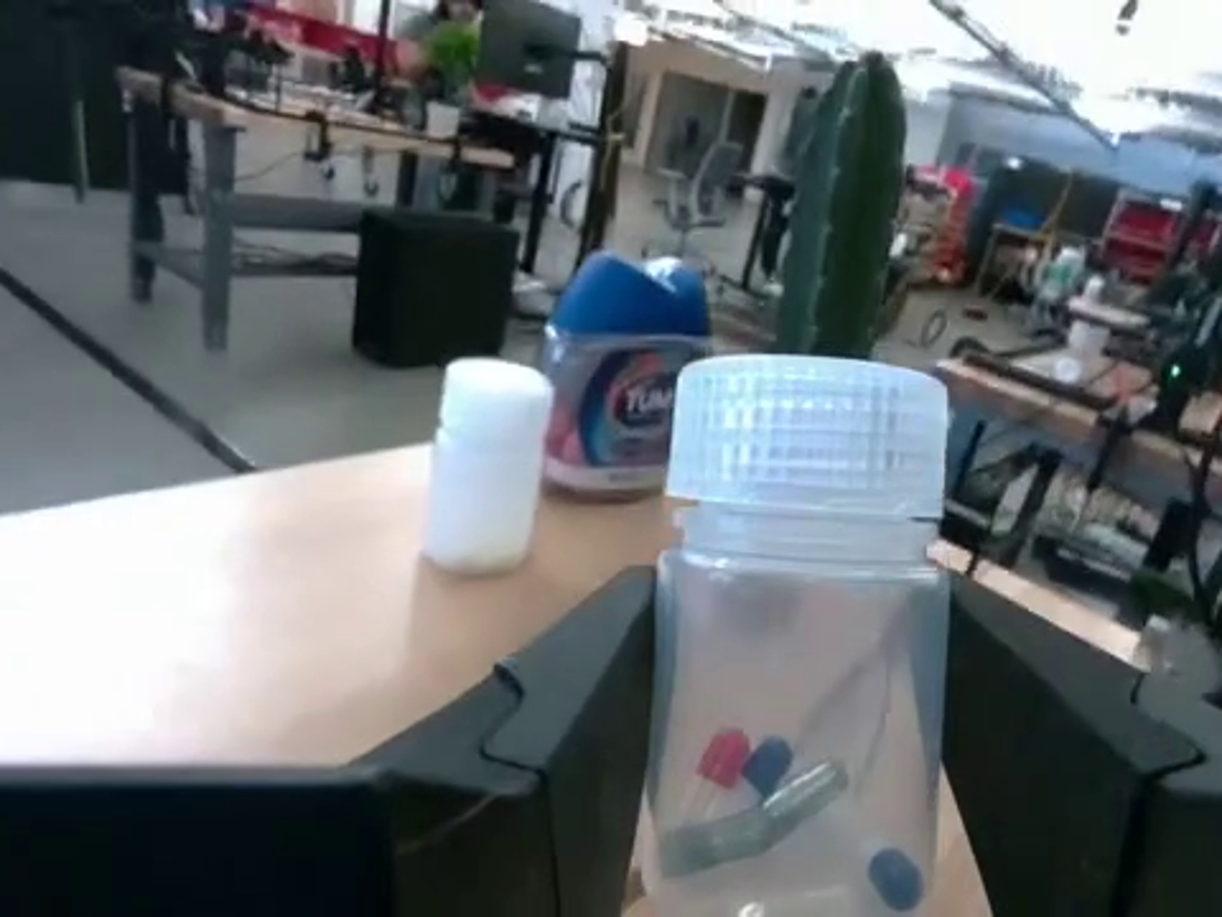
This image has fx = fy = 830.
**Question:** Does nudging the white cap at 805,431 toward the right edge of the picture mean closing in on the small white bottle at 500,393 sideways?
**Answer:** no

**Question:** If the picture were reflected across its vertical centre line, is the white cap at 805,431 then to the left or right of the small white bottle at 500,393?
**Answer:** left

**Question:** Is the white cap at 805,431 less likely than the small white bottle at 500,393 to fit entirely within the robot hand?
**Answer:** no

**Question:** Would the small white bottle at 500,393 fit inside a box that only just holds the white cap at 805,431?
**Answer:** no

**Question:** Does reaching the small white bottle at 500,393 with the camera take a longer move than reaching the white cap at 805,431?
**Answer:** yes

